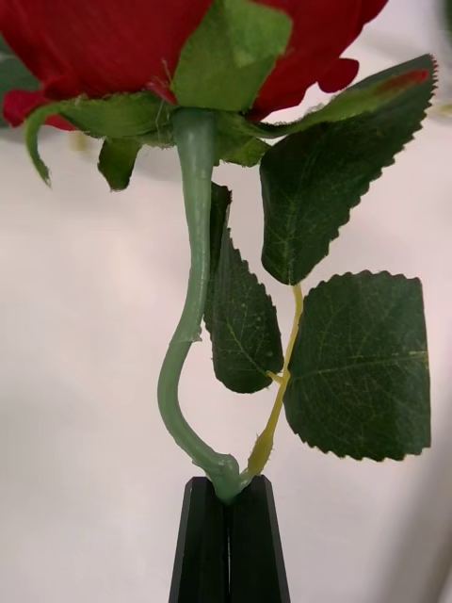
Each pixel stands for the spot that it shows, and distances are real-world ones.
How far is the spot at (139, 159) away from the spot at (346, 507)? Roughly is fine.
22 centimetres
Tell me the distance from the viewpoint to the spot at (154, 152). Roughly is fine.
17 centimetres
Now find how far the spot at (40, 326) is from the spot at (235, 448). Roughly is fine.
12 centimetres
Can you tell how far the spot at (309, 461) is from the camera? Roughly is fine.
21 centimetres
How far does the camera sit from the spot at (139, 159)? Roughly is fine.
17 centimetres
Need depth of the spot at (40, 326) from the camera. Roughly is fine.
18 centimetres
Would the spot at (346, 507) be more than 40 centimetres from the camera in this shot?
no
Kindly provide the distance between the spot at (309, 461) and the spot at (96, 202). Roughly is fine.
18 centimetres
